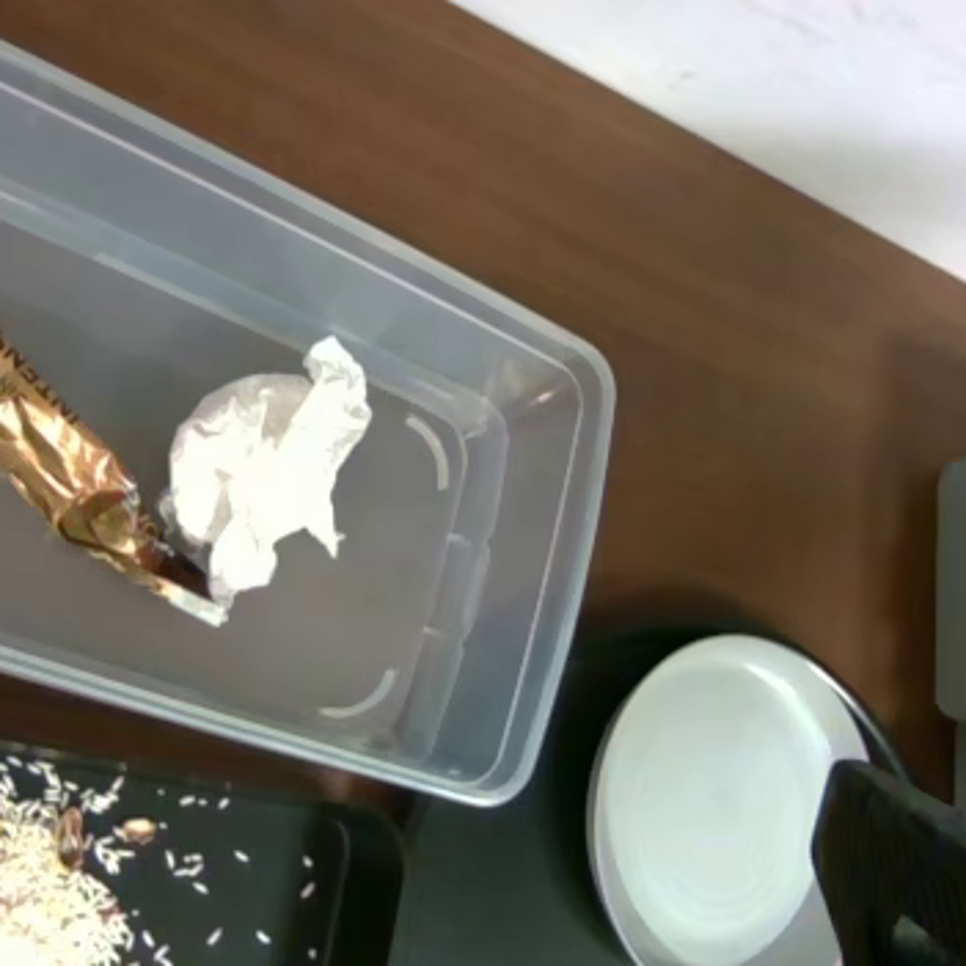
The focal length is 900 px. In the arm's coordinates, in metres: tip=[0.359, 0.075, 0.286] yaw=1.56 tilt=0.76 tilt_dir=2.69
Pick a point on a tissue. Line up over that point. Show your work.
Tissue: pixel (265, 471)
Spot straight below the gripper: (109, 722)
Offset right in the image ≈ 0.049 m
Offset up in the image ≈ 0.099 m
Image right, in the arm's axes = (cos(yaw), sin(yaw)) = (cos(1.56), sin(1.56)) = (0.011, 1.000)
Image up, in the arm's axes = (-sin(yaw), cos(yaw)) = (-1.000, 0.011)
Move = offset right · image right + offset up · image up = 0.049 · (0.011, 1.000) + 0.099 · (-1.000, 0.011) = (-0.098, 0.050) m
Target = tip + move = (0.359, 0.075) + (-0.098, 0.050) = (0.261, 0.125) m
Length of the move = √((-0.098)² + 0.050²) = 0.110 m
Already lined up (within 0.02 m)? 0.110 ≥ 0.02, so no
